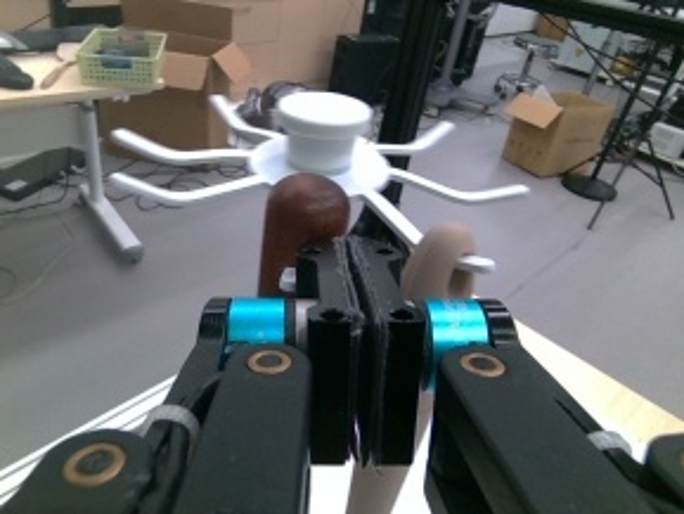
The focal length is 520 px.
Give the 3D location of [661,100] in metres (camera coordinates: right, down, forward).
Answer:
(1.877, -0.926, 3.209)

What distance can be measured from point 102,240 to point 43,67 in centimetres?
64.7

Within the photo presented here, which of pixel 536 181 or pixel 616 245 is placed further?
pixel 536 181

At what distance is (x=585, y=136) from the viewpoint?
2911mm

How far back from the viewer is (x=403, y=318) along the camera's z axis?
82 millimetres

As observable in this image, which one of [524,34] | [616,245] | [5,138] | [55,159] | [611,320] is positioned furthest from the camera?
[524,34]

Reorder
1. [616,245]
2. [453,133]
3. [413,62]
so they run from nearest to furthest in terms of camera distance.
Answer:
[413,62] < [616,245] < [453,133]

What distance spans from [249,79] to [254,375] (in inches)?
123.91

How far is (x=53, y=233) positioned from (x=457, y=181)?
6.315ft

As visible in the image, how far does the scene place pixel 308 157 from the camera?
140 millimetres

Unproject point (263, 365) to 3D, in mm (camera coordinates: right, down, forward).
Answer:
(-11, 15, 71)

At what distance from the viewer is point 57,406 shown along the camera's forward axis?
47.57 inches

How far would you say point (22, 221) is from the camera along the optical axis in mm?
1790

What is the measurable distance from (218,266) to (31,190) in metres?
0.871

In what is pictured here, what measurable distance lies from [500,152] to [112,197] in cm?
222.5

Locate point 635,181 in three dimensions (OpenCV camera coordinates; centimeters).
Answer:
(167.0, -43.5, 310.0)

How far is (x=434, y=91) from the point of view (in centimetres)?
374.9

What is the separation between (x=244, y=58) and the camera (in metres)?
2.275

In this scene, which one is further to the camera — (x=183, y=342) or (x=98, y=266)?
(x=98, y=266)

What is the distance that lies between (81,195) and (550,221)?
2.084 meters

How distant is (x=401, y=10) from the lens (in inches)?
144.77

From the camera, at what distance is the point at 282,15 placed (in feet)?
9.678

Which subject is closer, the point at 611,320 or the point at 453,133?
the point at 611,320
